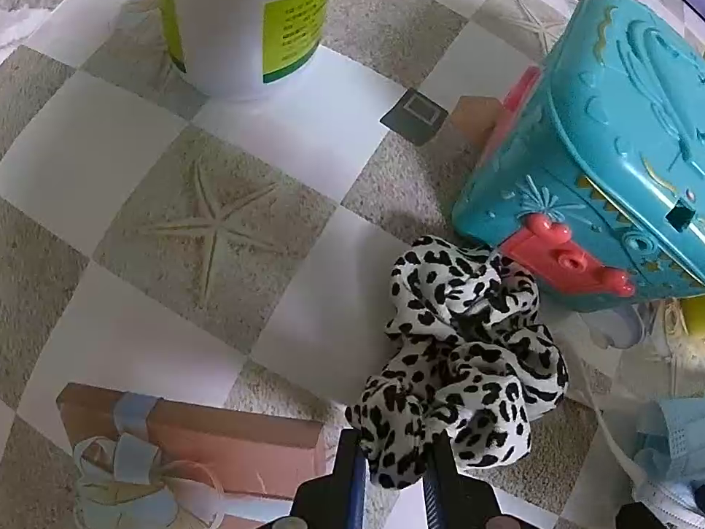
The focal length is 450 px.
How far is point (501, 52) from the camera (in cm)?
18.3
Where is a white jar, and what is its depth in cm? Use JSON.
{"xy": [254, 16], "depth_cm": 10.2}
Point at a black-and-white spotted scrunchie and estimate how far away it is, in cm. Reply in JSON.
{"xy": [477, 368], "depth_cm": 12.7}
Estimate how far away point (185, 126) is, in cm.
14.3
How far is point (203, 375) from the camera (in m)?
0.136
